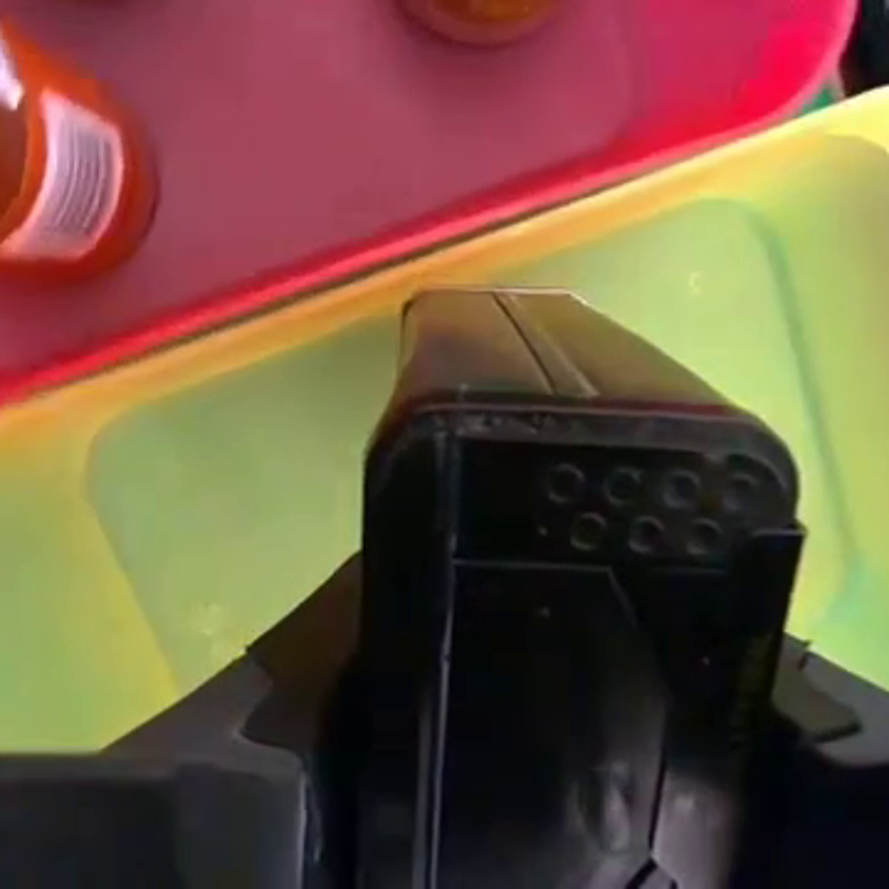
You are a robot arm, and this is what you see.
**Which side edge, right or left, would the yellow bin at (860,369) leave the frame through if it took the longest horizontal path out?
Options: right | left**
left

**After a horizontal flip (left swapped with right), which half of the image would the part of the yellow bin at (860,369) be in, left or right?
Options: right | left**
left

